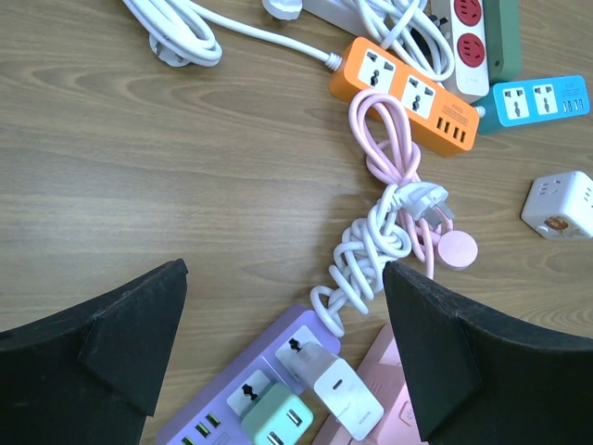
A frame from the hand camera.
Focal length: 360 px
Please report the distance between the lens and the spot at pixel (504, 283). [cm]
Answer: 41.8 cm
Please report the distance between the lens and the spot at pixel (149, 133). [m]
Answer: 0.292 m
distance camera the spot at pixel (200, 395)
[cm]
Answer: 28.6 cm
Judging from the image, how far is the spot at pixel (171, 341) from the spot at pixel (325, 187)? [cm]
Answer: 23.7 cm
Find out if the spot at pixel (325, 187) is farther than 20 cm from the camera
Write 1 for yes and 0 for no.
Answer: 1
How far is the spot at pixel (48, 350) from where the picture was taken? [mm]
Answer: 68 mm
